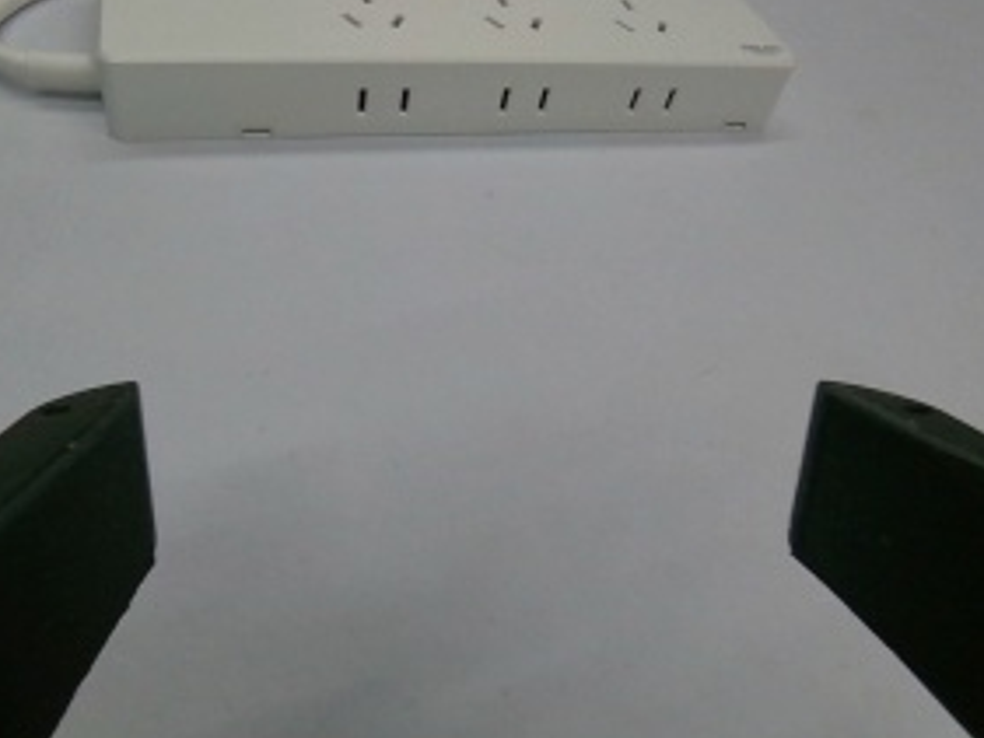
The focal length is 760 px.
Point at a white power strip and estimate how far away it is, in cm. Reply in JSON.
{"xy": [225, 64], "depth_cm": 20.5}
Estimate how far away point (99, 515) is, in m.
0.082
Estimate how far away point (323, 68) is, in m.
0.212
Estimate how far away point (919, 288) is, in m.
0.223
